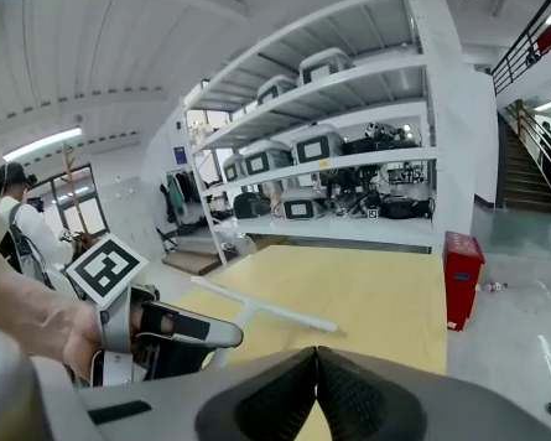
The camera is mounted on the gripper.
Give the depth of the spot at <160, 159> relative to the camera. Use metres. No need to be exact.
4.41
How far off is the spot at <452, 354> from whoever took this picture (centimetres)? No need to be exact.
53
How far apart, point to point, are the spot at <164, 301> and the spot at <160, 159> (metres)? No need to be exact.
3.66
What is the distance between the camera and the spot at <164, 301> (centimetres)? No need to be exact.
206
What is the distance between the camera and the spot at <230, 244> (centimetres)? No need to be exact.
287
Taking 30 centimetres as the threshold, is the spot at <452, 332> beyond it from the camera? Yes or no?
Yes.
